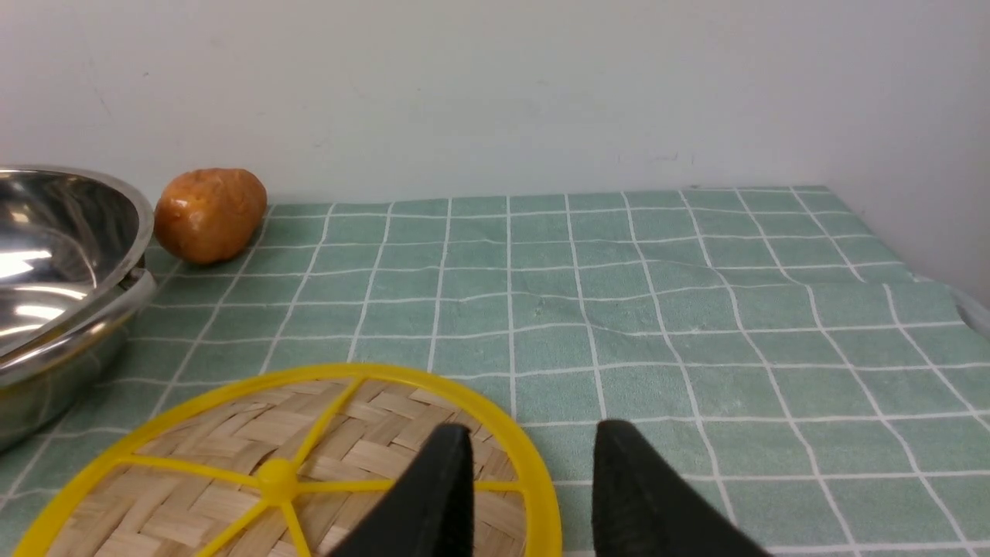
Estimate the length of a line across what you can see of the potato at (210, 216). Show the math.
Actual size ~ 6.6 cm
Edge pixels: (210, 169), (210, 262)
Apparent size = 262 - 169 = 93 px
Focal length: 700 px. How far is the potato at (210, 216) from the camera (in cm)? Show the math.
Distance = focal length * actual size / apparent size = 700 * 6.6 / 93 = 49.7 cm
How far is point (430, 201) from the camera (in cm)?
57.7
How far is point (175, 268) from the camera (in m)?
0.501
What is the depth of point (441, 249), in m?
0.514
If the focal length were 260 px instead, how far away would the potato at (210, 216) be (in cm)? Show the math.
Distance = focal length * actual size / apparent size = 260 * 6.6 / 93 = 18.5 cm
